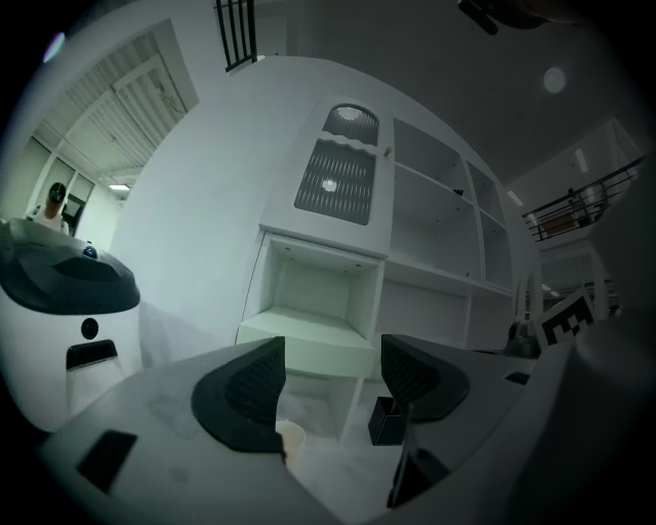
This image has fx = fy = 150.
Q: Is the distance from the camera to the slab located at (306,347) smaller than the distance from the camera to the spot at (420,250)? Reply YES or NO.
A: YES.
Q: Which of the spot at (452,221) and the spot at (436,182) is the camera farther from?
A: The spot at (452,221).
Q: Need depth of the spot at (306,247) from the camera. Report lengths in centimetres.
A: 32.9 cm.
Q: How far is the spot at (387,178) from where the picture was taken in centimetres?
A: 37.9 cm.
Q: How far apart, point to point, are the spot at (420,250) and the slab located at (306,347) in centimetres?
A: 64.0 cm.
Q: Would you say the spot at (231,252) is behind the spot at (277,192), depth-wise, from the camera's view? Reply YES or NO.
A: YES.
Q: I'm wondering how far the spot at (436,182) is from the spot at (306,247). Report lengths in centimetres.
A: 49.5 cm.
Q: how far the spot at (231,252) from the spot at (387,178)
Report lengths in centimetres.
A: 57.1 cm.
